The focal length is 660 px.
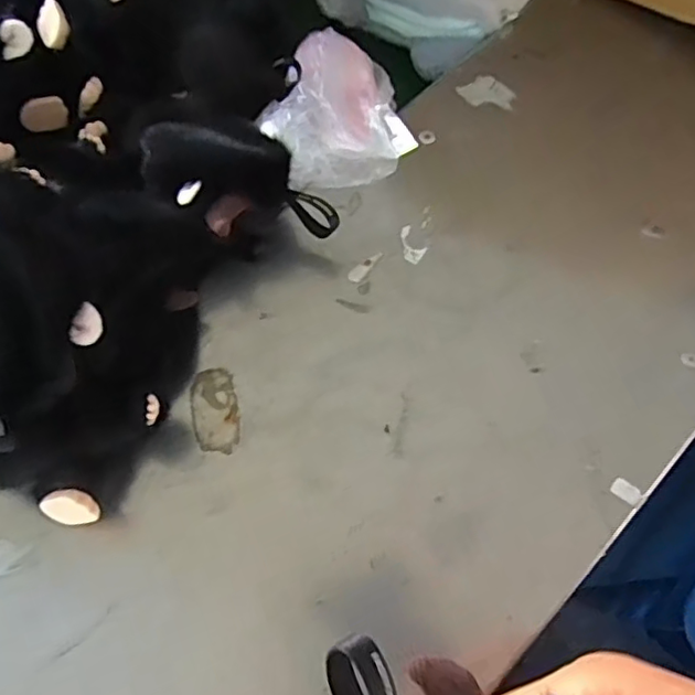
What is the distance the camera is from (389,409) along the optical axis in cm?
32.9

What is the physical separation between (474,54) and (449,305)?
18.0 cm

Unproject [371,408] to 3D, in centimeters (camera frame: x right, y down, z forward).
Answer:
(1.2, 3.0, 32.8)

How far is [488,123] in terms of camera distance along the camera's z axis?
395mm

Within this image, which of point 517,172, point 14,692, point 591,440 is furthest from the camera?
point 517,172

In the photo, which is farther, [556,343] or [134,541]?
[556,343]

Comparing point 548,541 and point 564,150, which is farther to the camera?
point 564,150

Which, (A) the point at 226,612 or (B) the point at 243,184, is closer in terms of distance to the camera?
(A) the point at 226,612

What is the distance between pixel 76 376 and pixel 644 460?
268 mm

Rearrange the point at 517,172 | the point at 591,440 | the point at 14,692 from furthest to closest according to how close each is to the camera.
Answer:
1. the point at 517,172
2. the point at 591,440
3. the point at 14,692

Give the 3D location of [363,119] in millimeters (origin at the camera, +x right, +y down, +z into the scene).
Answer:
(9, -123, 357)

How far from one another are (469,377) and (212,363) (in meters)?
0.131

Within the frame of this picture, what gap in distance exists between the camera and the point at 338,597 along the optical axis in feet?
0.973

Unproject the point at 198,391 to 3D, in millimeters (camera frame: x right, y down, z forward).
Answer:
(-75, 22, 331)

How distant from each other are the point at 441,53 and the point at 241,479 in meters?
0.297

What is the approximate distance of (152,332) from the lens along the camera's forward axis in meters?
0.316

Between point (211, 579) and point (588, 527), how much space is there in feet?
0.576

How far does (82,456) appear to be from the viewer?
29.0 centimetres

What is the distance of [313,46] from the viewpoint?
392 mm

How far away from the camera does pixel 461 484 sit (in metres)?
0.319

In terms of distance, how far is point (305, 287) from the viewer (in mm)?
364

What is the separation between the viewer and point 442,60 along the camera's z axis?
0.424m

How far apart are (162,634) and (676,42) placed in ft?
1.431
